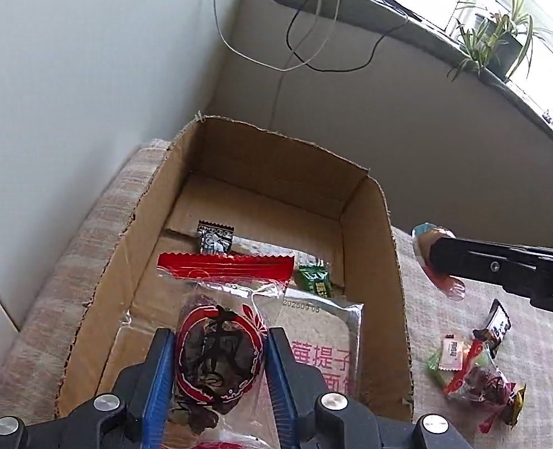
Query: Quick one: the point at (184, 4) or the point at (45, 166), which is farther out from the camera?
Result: the point at (184, 4)
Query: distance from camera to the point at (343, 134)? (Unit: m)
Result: approximately 0.70 m
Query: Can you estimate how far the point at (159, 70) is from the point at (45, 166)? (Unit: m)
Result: approximately 0.19 m
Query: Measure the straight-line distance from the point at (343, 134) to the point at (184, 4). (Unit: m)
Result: approximately 0.47 m
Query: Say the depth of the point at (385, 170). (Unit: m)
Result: approximately 0.74 m
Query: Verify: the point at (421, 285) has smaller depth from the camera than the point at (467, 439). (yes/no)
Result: no
